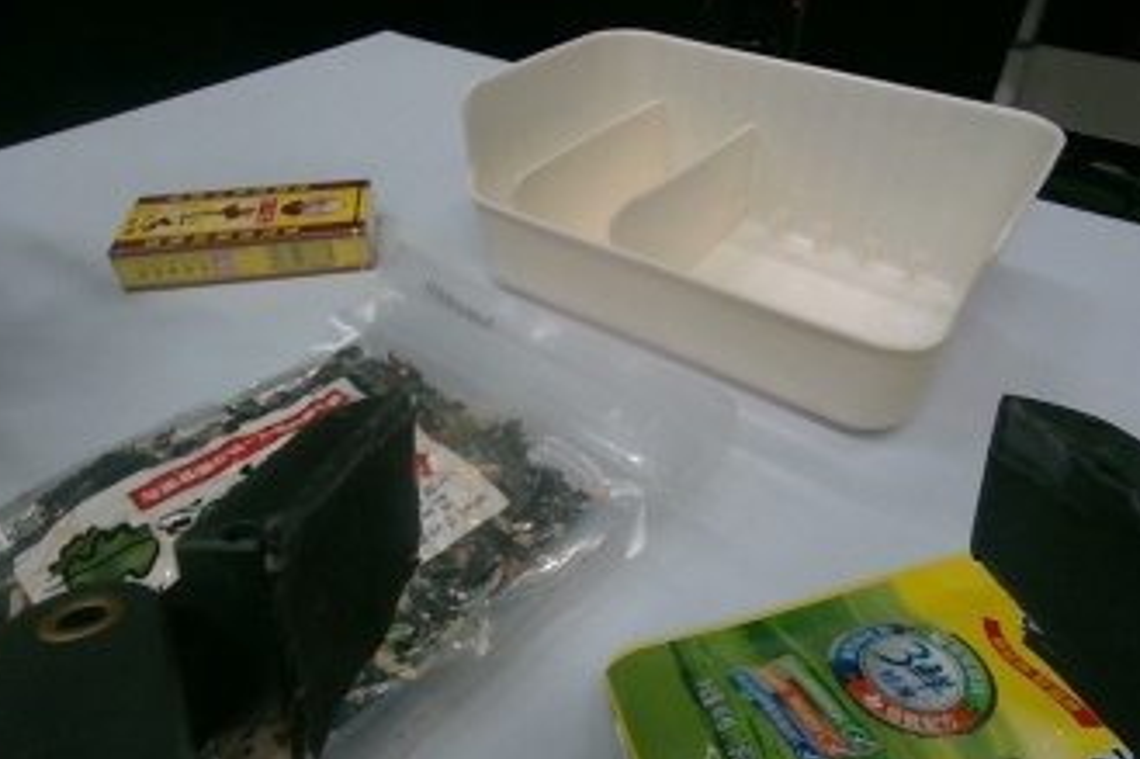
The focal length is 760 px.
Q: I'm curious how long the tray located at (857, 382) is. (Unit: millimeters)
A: Maybe 250 millimeters.
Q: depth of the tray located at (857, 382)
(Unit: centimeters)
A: Depth: 27.9 centimeters.
